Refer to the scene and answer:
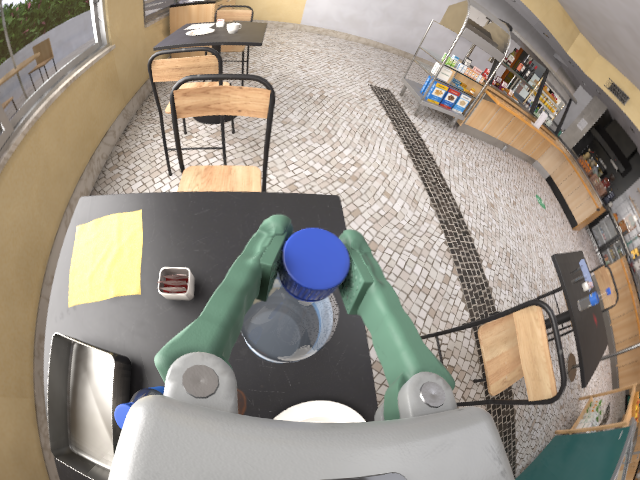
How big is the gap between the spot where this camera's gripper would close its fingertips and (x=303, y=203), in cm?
43.0

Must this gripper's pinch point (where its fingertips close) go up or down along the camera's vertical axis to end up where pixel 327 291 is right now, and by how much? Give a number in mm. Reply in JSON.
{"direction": "down", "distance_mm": 19}

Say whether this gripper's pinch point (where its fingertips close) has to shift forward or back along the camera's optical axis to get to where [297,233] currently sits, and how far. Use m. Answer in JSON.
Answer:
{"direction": "back", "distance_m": 0.022}

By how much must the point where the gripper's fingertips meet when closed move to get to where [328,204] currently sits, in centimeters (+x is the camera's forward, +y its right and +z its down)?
(43.6, 2.5, -8.7)

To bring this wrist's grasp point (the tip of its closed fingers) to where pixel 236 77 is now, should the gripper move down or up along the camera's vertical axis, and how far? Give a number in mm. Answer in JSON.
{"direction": "up", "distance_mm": 527}

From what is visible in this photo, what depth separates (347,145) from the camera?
189.9 cm

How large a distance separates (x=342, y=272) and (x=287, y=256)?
0.026 metres

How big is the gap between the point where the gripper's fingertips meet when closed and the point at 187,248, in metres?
0.397

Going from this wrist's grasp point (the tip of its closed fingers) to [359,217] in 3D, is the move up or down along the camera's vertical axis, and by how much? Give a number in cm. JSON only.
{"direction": "up", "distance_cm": 14.8}

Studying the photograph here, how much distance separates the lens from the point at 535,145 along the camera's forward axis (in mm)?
2915

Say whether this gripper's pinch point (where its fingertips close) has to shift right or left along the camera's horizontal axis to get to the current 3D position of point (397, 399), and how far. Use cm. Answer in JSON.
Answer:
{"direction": "right", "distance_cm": 2.8}

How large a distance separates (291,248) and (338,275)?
0.080 feet

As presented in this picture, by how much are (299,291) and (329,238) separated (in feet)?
0.095

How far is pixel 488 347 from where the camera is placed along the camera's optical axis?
2.609 feet

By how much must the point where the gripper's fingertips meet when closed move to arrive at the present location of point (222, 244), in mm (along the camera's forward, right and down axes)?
(324, -190, 6)

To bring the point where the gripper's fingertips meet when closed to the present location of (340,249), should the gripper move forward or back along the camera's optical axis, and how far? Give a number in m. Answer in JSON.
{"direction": "back", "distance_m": 0.021}

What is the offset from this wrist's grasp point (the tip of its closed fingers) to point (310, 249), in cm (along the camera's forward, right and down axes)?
(-2.5, 0.0, 0.1)

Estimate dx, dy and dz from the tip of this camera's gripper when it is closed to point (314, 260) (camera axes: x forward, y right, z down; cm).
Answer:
(-2.7, 0.2, 0.6)

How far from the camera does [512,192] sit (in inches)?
95.95

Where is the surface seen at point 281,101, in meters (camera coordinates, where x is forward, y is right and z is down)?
(2.039, -0.365, -1.312)
